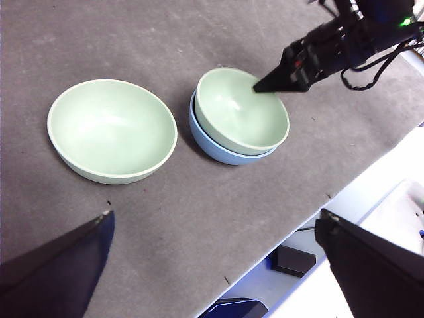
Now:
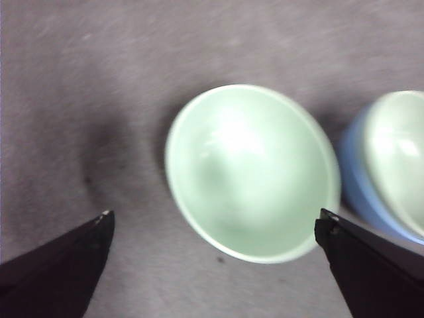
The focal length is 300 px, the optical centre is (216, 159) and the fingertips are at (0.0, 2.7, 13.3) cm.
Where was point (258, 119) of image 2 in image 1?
[119, 103]
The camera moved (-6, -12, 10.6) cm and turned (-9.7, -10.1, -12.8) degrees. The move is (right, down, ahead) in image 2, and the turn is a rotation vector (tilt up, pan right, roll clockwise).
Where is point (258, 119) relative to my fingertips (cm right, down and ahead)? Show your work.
Same point in image 1: (119, 103)
Lens distortion: small
Corrected for the turn = (119, 103) rotated by (9.7, 10.1, 12.8) degrees = (192, 37)
Shift in y = 37 − 119 = -82 px
Pixels from centre = 37 − 159 = -122 px
Depth = (focal length × move down − pixels from centre × move ahead) ÷ shift = (300 × (-12) − (-122) × 10.6) ÷ (-82) = (-3600 − (-1293.2)) ÷ (-82) = -2306.8 ÷ (-82) = 28.1 cm
Right of the camera = (x − centre x) × depth ÷ focal length = (258 − 216) × 28.1 ÷ 300 = 3.9 cm
Down from the camera = (y − centre y) × depth ÷ focal length = (119 − 159) × 28.1 ÷ 300 = -3.7 cm
From the fingertips = (right, down, depth) − fingertips = (3.9, -3.7, 28.1) − (0.0, 2.7, 13.3) = (3.9, -6.4, 14.8) cm
Is that point where the fingertips would close? no
